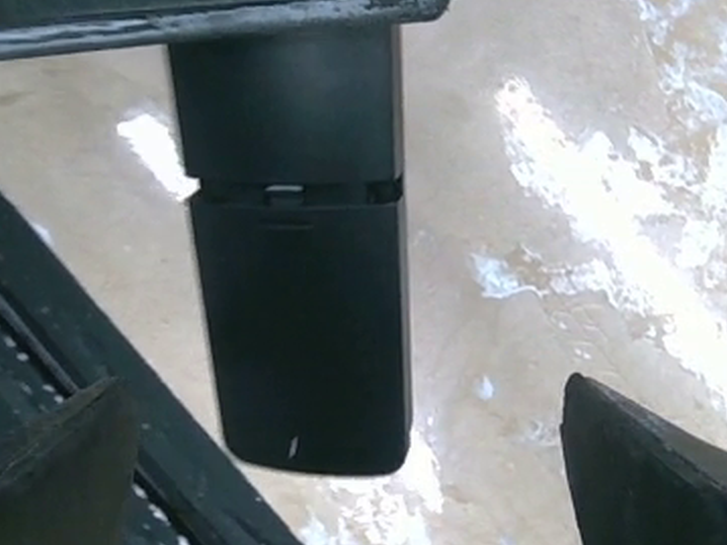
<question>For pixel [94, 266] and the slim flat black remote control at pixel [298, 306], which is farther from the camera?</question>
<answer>Pixel [94, 266]</answer>
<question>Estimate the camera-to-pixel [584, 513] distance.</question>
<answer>13.2 centimeters</answer>
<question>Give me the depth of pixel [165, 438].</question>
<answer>35.1 centimeters</answer>
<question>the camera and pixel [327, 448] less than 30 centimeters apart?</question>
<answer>Yep</answer>
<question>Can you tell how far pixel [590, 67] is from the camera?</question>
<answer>31.8 centimeters</answer>
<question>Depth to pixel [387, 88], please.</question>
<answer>12.6 centimeters</answer>
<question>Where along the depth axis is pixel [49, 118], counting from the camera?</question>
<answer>33.6 centimeters</answer>
